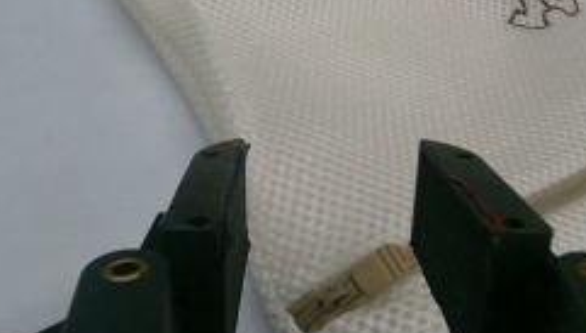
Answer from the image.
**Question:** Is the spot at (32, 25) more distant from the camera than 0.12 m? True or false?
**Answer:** True.

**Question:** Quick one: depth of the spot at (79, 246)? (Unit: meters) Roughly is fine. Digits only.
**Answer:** 0.18

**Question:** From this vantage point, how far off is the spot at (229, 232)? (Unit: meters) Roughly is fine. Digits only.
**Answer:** 0.08

